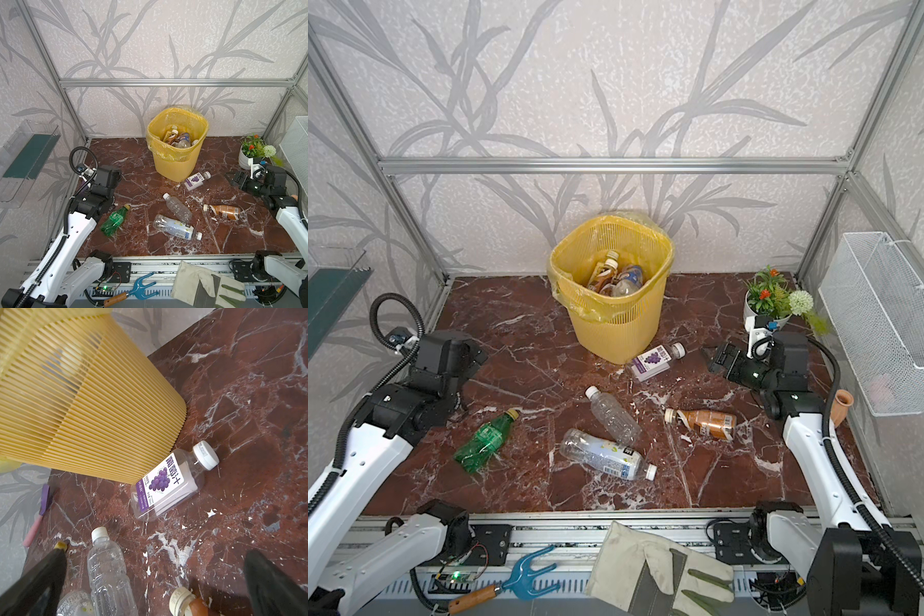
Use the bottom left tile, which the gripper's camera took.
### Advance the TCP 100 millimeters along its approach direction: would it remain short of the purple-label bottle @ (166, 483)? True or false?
True

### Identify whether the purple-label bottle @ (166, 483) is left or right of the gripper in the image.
Hmm, right.

